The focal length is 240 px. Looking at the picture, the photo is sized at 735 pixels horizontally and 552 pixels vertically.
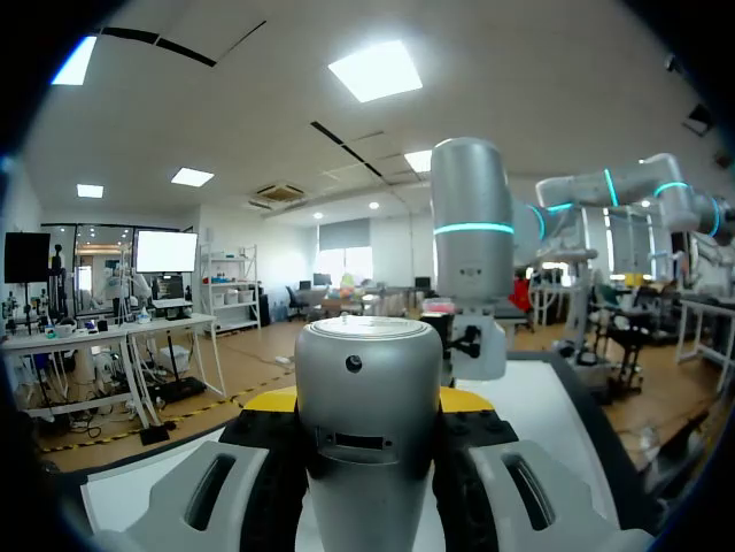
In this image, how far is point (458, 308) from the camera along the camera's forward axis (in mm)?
265

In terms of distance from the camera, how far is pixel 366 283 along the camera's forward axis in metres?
5.572

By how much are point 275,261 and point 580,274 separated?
5762mm

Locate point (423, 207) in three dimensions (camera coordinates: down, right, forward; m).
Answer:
(-1.654, 1.078, 4.995)

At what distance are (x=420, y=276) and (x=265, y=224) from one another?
378.4 centimetres

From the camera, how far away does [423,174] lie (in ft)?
11.659

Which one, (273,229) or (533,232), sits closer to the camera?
(533,232)

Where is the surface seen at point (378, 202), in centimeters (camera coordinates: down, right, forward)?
(-162.7, 10.5, 468.5)

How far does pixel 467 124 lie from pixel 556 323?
3920mm

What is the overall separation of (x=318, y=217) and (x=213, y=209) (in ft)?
8.153

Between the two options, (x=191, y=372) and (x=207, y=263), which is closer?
(x=191, y=372)

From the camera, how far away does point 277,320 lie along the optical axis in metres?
5.487

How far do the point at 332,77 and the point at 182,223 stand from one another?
4.824 meters

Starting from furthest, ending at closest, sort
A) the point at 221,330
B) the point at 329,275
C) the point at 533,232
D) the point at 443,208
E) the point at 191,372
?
the point at 329,275 > the point at 221,330 > the point at 191,372 > the point at 533,232 > the point at 443,208

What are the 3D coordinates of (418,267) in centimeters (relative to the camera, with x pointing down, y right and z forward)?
(-36.8, 98.4, 520.8)

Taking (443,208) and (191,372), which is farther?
(191,372)

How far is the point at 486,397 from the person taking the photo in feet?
1.446

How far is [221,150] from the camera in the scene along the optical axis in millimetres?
2211

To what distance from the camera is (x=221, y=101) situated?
1392 millimetres

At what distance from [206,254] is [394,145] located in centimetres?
386.0

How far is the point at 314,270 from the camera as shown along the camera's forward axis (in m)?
6.112

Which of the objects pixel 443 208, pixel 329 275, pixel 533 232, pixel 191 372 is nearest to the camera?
pixel 443 208

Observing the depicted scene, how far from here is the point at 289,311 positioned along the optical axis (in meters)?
5.846
